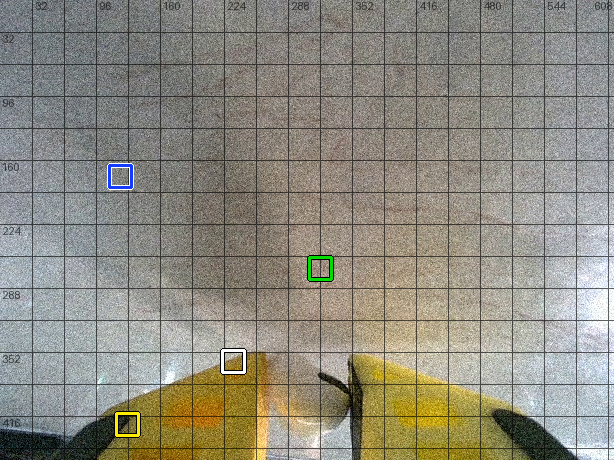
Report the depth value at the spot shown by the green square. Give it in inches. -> 3.0 inches
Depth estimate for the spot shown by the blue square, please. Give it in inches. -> 2.5 inches
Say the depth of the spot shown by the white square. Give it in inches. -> 3.3 inches
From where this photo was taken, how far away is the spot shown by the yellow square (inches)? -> 2.4 inches
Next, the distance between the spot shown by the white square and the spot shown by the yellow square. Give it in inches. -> 1.1 inches
